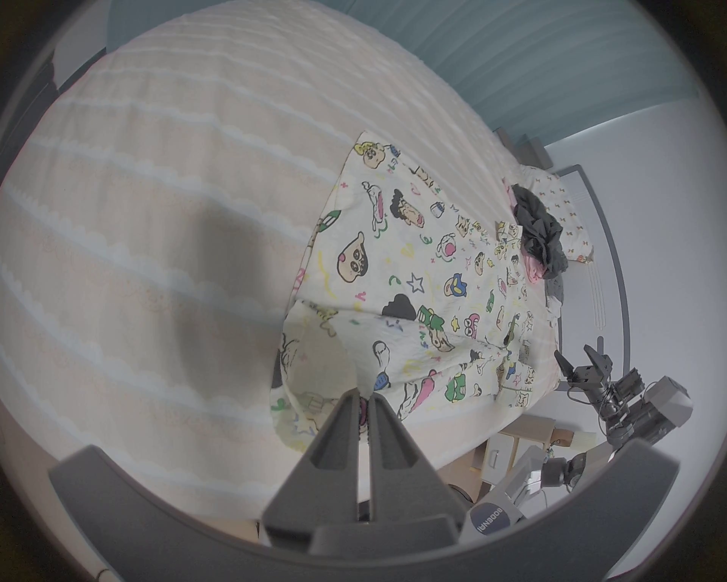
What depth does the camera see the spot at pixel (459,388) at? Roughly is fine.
It's about 9 inches away.
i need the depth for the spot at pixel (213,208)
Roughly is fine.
I'd say 5 inches.
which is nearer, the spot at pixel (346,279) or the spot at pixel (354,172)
It's the spot at pixel (346,279).
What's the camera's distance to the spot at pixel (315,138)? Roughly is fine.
Roughly 8 inches.
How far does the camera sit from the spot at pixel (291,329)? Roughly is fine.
Roughly 6 inches from the viewpoint.
